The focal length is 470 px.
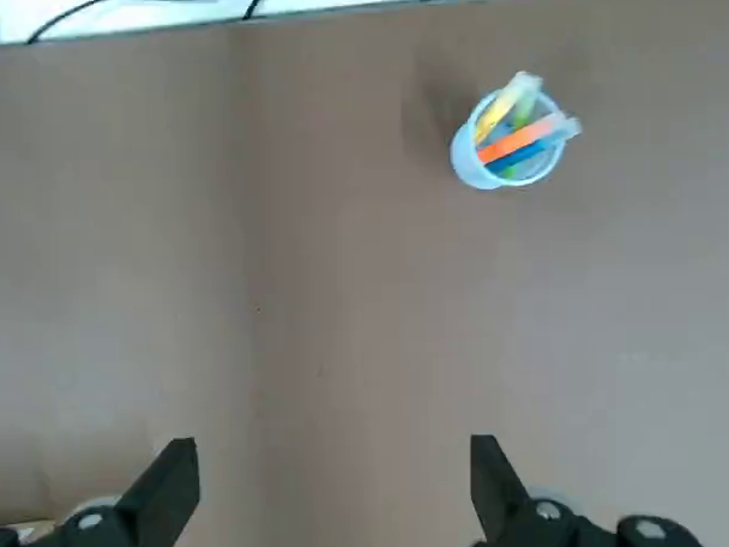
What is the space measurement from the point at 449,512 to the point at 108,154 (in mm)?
580

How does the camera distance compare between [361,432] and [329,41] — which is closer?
[329,41]

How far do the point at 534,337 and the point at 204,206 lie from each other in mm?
408

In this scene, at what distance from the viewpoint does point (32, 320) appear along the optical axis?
53.8 cm

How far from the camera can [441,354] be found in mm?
542

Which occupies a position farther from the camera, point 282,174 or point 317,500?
point 317,500

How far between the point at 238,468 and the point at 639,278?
0.524 m

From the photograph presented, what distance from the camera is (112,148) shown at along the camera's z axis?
1.699ft

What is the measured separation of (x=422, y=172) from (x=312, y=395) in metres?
0.288

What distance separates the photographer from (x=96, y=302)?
0.536 m

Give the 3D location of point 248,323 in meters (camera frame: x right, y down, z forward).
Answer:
(-0.134, 0.058, 0.538)

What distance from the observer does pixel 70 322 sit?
1.766 ft

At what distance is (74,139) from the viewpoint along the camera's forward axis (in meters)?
0.517

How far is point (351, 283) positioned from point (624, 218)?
31.9cm

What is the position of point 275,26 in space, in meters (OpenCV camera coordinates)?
(-0.097, -0.269, 0.505)

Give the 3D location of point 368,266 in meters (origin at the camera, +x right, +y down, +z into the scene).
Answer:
(0.005, -0.007, 0.532)

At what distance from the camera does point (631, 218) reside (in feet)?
1.725

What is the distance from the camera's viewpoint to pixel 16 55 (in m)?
0.509

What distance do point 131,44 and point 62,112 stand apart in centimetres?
10.7

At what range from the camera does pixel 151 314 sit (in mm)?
537
